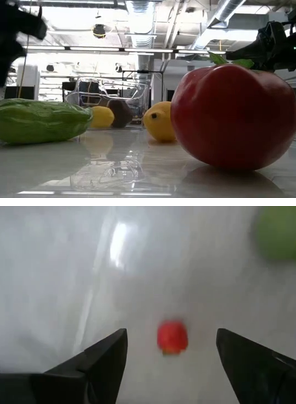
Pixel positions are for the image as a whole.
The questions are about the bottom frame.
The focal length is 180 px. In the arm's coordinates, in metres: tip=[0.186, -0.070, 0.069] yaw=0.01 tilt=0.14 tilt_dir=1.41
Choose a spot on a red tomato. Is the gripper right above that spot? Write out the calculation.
Red tomato: pixel (172, 337)
Going straight down, the gripper lands at: (163, 307)
Error right in the picture ≈ 0.009 m
Error up in the picture ≈ -0.028 m
Picture right, in the arm's axes = (cos(yaw), sin(yaw)) = (cos(0.01), sin(0.01)) = (1.000, 0.010)
Picture up, in the arm's axes = (-sin(yaw), cos(yaw)) = (-0.010, 1.000)
Move = error right × picture right + error up × picture up = 0.009 × (1.000, 0.010) + (-0.028) × (-0.010, 1.000) = (0.009, -0.028) m
Target = tip + move = (0.186, -0.070) + (0.009, -0.028) = (0.195, -0.098) m
Length of the move = √(0.009² + (-0.028)²) = 0.029 m
Lined up (within 0.02 m)? 0.029 ≥ 0.02, so no
